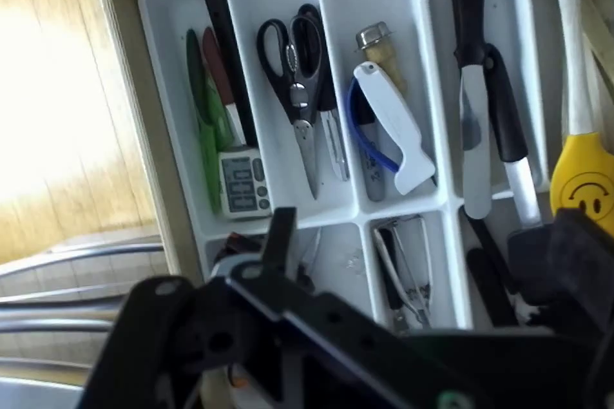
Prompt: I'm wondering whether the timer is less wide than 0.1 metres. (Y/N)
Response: Y.

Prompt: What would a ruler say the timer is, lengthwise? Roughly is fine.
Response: 0.08 metres.

